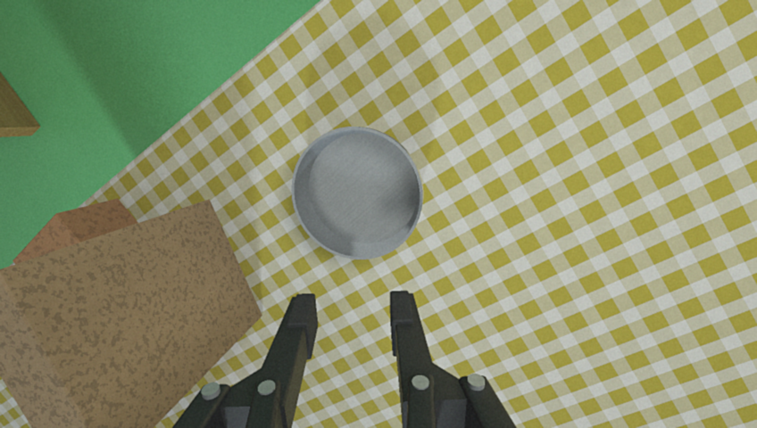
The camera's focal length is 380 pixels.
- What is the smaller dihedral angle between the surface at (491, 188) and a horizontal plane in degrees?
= 0
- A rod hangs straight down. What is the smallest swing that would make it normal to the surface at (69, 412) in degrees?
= 0
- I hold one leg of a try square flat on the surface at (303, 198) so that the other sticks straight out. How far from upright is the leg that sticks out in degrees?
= 80
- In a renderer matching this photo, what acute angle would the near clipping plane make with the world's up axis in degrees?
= 72
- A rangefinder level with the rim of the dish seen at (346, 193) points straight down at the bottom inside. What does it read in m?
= 0.017
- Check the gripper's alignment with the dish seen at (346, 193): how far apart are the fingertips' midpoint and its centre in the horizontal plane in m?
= 0.035
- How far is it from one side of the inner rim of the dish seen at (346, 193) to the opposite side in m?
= 0.073
